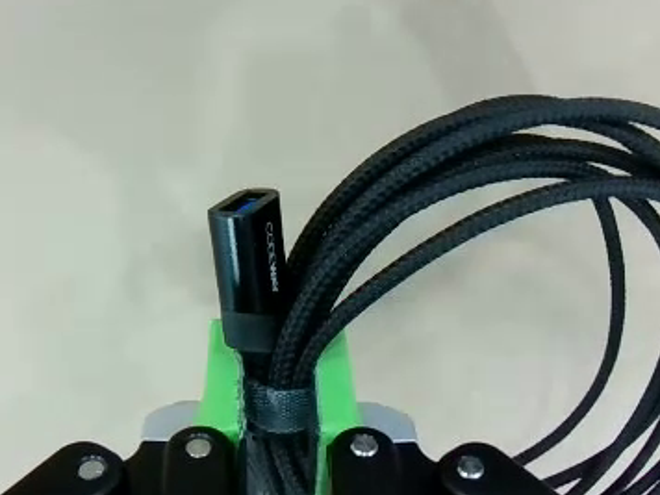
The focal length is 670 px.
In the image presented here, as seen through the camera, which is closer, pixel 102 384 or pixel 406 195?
pixel 406 195

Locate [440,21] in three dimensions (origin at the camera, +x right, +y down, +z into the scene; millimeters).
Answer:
(37, -73, 206)

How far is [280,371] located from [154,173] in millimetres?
106

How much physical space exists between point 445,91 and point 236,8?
0.240 feet

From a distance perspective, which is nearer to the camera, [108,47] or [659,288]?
[108,47]

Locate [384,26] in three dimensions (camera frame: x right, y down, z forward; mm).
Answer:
(18, -70, 205)

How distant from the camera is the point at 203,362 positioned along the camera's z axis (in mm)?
236

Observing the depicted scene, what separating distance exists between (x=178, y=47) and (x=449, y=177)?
0.113 m

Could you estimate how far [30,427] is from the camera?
0.779ft

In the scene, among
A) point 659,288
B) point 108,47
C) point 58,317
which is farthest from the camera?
point 659,288

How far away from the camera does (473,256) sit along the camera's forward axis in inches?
9.19

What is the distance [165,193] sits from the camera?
0.705 feet

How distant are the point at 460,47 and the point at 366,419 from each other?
138 millimetres

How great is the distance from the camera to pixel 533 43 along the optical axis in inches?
8.34

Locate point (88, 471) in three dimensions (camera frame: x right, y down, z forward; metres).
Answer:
(-0.037, 0.036, 0.096)

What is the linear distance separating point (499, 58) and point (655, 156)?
9.5 centimetres

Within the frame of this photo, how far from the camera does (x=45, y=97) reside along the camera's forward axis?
200 millimetres

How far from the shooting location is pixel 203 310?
0.229m

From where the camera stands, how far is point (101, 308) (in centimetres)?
22.5

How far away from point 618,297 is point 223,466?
7.01 inches

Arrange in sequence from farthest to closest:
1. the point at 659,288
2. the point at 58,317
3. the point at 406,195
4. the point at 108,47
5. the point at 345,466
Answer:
the point at 659,288, the point at 58,317, the point at 108,47, the point at 406,195, the point at 345,466

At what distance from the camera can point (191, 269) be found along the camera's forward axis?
8.81 inches

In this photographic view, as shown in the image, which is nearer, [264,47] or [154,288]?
[264,47]
